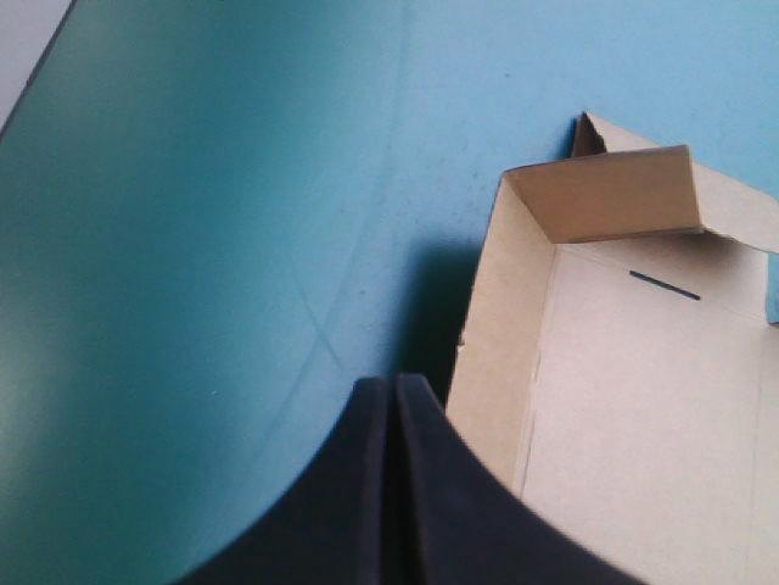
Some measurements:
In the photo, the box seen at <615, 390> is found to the right of the gripper.
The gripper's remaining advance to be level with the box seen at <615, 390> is twenty-four centimetres.
